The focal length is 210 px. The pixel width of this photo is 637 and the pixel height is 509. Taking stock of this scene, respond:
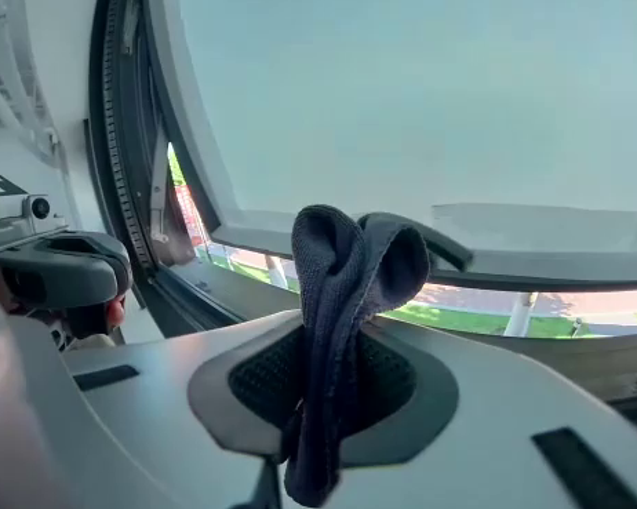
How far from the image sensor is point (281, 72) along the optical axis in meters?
0.206

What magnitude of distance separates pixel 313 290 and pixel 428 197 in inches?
7.39

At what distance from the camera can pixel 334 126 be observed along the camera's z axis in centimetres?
21.9

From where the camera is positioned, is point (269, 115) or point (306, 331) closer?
point (306, 331)

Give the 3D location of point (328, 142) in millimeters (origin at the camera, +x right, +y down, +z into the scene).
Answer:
(12, -139, 235)

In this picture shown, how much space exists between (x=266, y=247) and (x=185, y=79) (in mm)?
380

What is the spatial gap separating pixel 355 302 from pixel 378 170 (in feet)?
0.617

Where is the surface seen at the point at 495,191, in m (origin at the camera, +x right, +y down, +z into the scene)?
(0.183, -0.058, 0.166)

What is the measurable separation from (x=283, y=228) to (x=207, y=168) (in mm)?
224

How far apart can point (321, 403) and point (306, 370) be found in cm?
1.9

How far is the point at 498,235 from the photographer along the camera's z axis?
187 mm

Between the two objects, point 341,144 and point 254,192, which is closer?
point 341,144

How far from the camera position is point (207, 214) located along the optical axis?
1.459 feet

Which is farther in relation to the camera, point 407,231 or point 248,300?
point 248,300

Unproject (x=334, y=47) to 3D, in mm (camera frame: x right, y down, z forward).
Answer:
(14, -226, 160)

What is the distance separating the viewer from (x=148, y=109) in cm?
31.1

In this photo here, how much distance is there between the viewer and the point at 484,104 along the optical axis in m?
0.126

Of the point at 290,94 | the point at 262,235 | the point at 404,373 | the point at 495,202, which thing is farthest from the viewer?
the point at 262,235

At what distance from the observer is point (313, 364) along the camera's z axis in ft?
0.308

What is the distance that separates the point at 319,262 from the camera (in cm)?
9.7

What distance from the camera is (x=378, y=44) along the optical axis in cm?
13.9

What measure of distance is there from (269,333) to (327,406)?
49 mm

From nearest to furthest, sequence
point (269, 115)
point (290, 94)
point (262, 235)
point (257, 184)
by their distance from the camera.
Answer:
point (290, 94)
point (269, 115)
point (257, 184)
point (262, 235)
